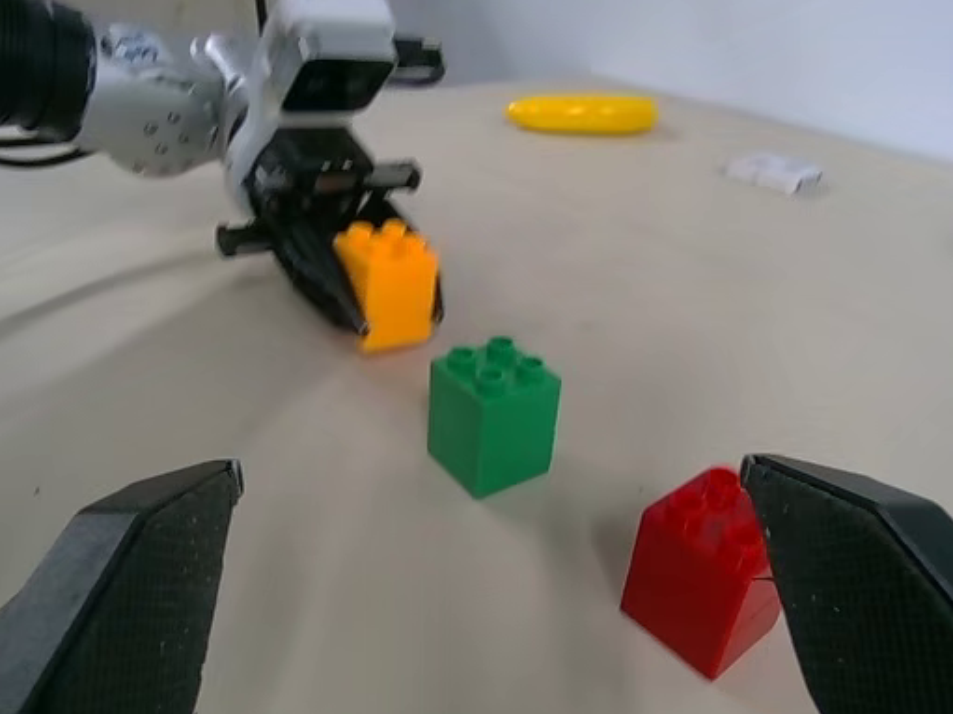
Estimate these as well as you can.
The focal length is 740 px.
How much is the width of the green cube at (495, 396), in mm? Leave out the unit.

42

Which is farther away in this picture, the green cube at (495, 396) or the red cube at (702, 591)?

green cube

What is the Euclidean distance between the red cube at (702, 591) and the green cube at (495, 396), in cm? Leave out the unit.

8.4

